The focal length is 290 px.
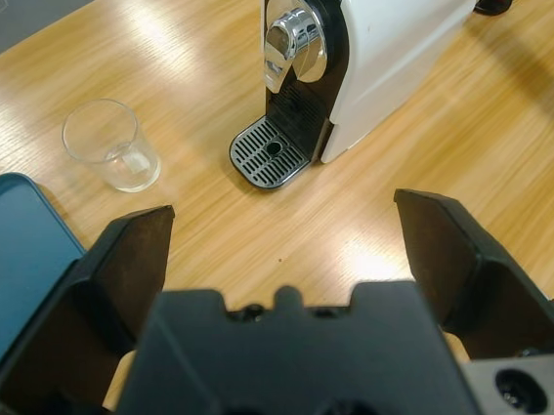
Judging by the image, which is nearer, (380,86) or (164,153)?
(380,86)

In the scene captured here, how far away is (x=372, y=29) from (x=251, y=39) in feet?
0.952

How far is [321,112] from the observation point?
278 mm

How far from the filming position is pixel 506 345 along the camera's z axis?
0.068 metres

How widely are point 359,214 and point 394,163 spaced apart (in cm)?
9.1

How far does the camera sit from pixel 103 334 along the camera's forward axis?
7.9 centimetres

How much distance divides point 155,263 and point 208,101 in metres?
0.348

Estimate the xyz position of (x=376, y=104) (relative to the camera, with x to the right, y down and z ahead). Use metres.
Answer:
(0.108, -0.111, 0.323)

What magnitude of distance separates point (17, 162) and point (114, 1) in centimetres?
27.7

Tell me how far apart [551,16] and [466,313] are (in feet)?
2.360

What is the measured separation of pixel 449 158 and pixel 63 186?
0.502m

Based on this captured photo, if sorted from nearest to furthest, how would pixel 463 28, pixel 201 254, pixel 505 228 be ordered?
pixel 201 254 < pixel 505 228 < pixel 463 28

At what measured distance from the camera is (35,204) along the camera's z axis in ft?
1.132

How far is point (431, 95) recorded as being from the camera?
1.431ft

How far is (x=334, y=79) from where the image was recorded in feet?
0.778

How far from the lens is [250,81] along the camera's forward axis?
16.59 inches

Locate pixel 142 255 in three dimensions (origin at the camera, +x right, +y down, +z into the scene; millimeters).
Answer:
(-44, 16, 95)

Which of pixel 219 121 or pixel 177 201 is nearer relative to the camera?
pixel 177 201

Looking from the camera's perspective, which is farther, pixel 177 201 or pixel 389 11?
pixel 177 201

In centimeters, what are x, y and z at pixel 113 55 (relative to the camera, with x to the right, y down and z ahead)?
(-22.7, -21.2, 41.9)

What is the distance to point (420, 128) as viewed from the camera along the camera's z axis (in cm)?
41.7

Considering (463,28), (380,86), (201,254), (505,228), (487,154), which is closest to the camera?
(380,86)

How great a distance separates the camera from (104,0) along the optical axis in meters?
0.447
